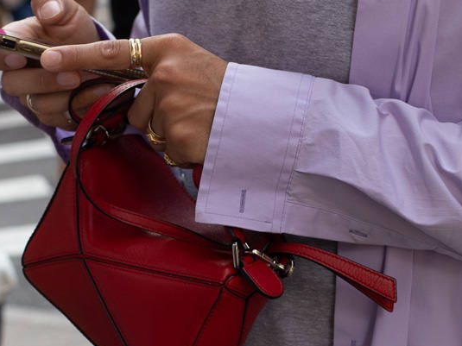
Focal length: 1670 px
Hey, how wide's the lavender shirt cuff, in metres? The lavender shirt cuff: about 0.07 metres.
what is distance between the lavender shirt cuff at pixel column 254, row 148 and the red leather handbag at pixel column 158, row 262
In metres, please. I get 0.11 metres.
Can u tell how long the lavender shirt cuff is
In metres, please. About 0.12 metres, I think.
